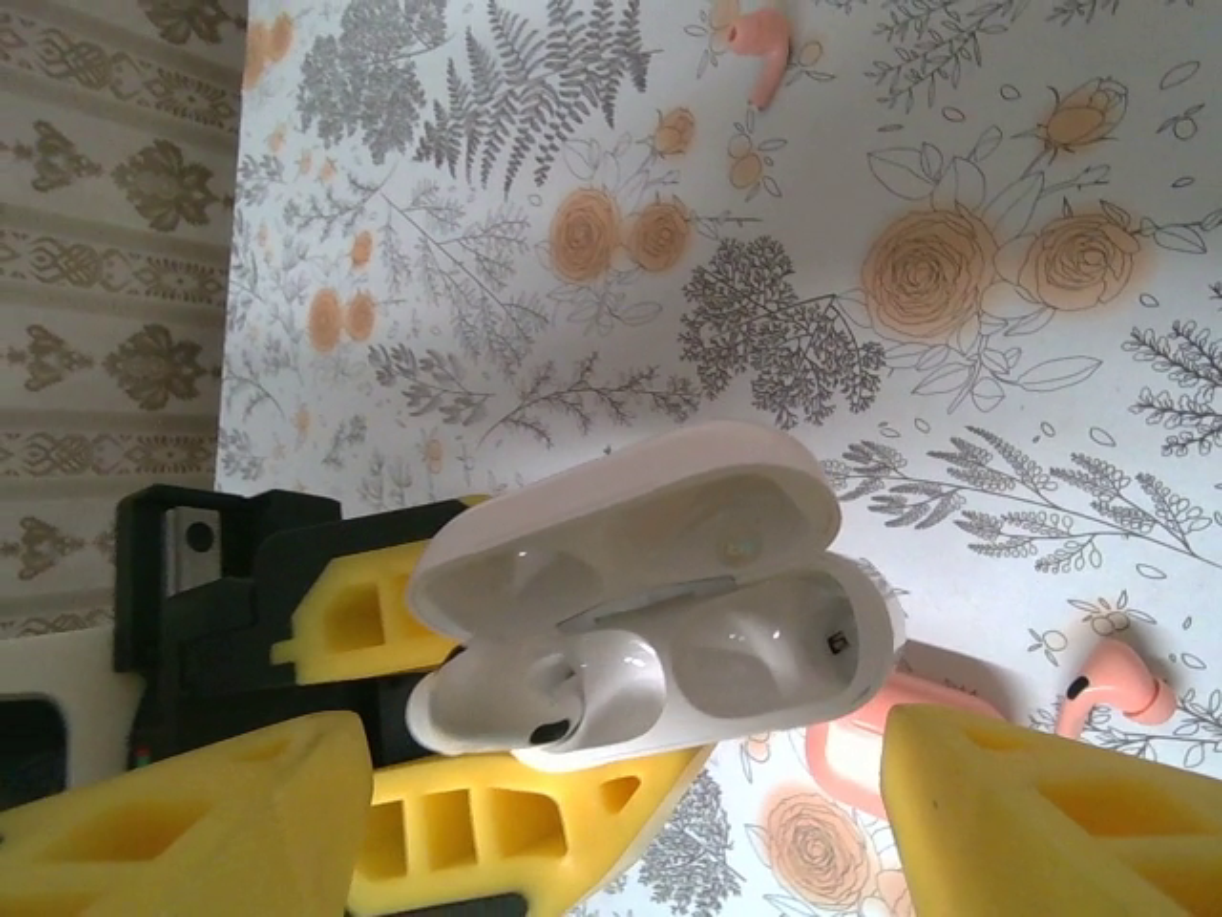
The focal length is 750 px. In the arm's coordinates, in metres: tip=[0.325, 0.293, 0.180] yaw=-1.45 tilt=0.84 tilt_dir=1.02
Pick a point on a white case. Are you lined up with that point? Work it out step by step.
White case: at (650, 574)
Where the gripper would land, going straight down: (672, 723)
Offset right in the image ≈ 0.001 m
Offset up in the image ≈ 0.020 m
Image right, in the arm's axes = (cos(yaw), sin(yaw)) = (cos(-1.45), sin(-1.45)) = (0.121, -0.993)
Image up, in the arm's axes = (-sin(yaw), cos(yaw)) = (0.993, 0.121)
Move = offset right * image right + offset up * image up = 0.001 * (0.121, -0.993) + 0.020 * (0.993, 0.121) = (0.020, 0.001) m
Goal = tip + move = (0.325, 0.293) + (0.020, 0.001) = (0.345, 0.294) m
Distance to move = sqrt(0.020^2 + 0.001^2) = 0.02002 m
Lined up (within 0.02 m)? 0.02002 >= 0.02, so no
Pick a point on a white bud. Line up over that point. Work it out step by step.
White bud: at (552, 705)
Where the gripper would land, going straight down: (672, 723)
Offset right in the image ≈ -0.015 m
Offset up in the image ≈ 0.001 m
Image right, in the arm's axes = (cos(yaw), sin(yaw)) = (cos(-1.45), sin(-1.45)) = (0.121, -0.993)
Image up, in the arm's axes = (-sin(yaw), cos(yaw)) = (0.993, 0.121)
Move = offset right * image right + offset up * image up = -0.015 * (0.121, -0.993) + 0.001 * (0.993, 0.121) = (-0.001, 0.015) m
Goal = tip + move = (0.325, 0.293) + (-0.001, 0.015) = (0.324, 0.308) m
Distance to move = sqrt((-0.001)^2 + 0.015^2) = 0.015 m
Already lined up (within 0.02 m)? 0.015 < 0.02, so yes
